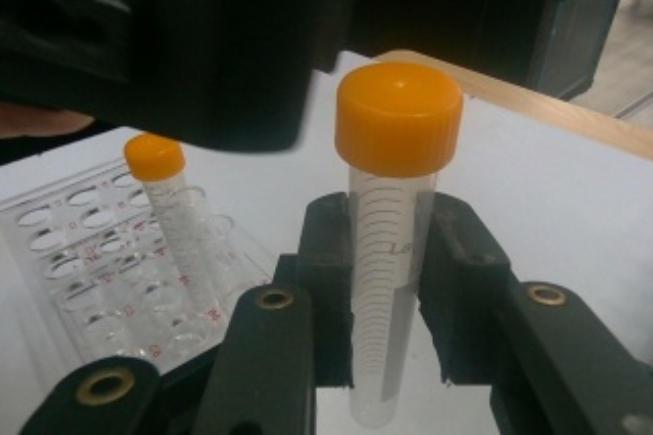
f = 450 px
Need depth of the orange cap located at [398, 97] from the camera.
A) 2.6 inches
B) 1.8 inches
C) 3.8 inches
A

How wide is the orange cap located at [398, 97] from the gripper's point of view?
0.7 inches.

